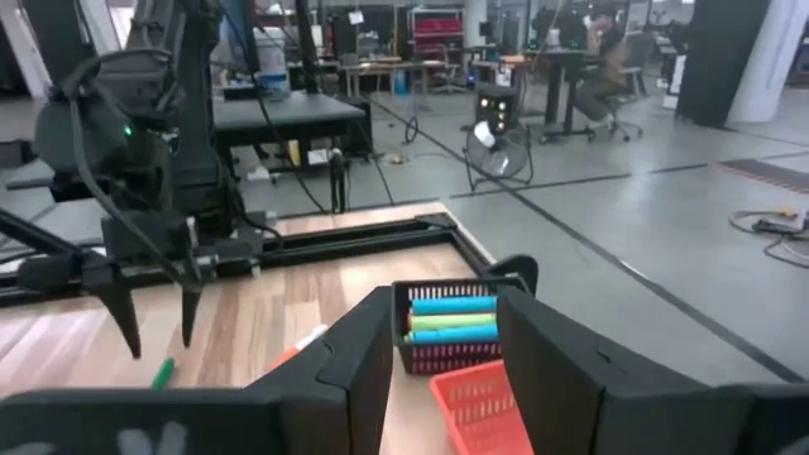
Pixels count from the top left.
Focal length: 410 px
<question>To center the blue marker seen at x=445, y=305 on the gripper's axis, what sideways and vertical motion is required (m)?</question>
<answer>right 0.034 metres, then down 0.191 metres</answer>
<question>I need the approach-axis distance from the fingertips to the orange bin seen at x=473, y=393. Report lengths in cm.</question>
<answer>roughly 18.7 centimetres</answer>
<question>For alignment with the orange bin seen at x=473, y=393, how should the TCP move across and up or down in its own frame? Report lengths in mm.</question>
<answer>right 48 millimetres, then down 204 millimetres</answer>
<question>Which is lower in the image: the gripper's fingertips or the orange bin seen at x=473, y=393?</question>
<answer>the orange bin seen at x=473, y=393</answer>
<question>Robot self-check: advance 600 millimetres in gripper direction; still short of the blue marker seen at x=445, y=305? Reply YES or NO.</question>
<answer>NO</answer>
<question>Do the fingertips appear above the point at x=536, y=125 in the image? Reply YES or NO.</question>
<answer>NO</answer>
